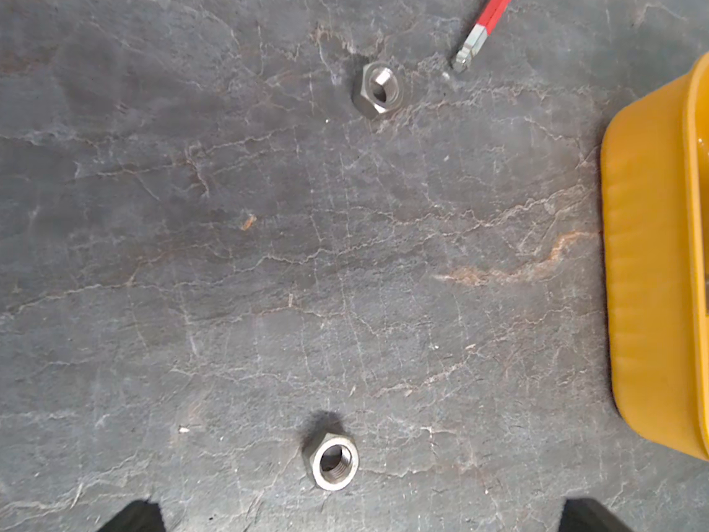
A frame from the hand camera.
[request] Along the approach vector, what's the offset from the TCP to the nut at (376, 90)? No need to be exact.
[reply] 7 inches in the pointing direction.
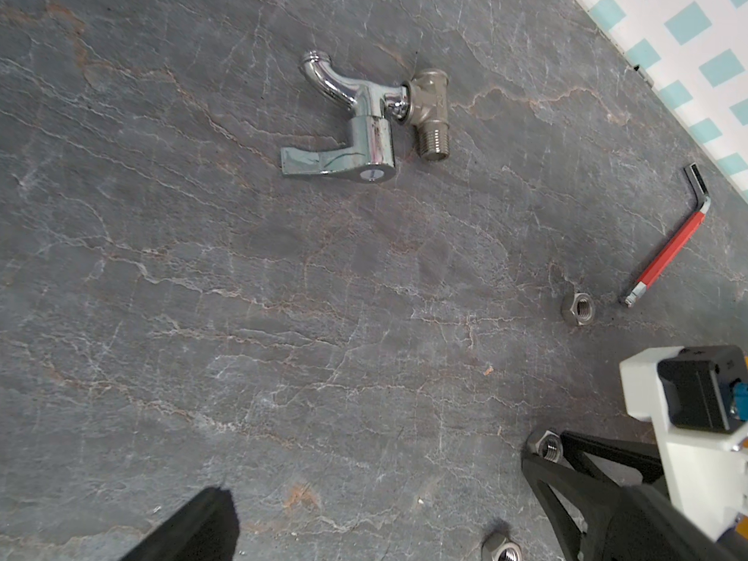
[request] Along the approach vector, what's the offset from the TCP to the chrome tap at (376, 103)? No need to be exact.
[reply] 8 inches in the pointing direction.
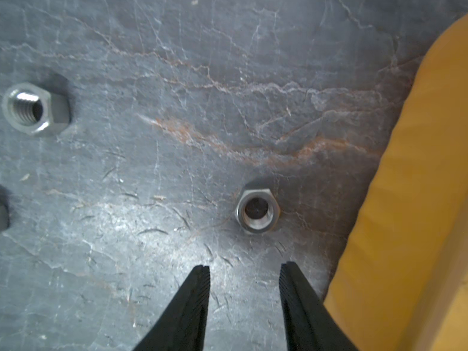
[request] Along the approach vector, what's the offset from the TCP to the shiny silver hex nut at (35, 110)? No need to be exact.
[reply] 2 inches in the pointing direction.
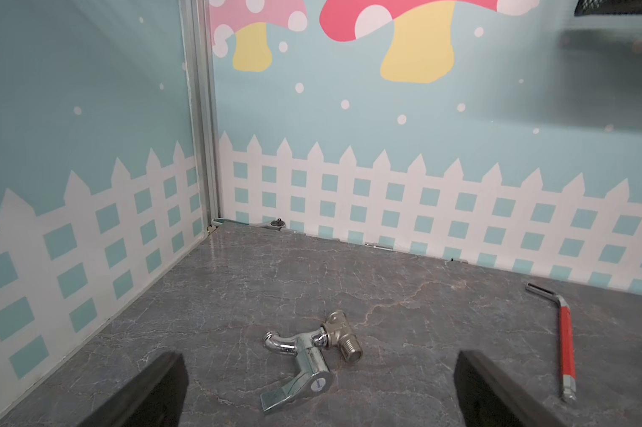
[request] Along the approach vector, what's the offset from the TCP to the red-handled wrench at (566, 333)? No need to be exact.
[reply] 7 inches in the pointing direction.
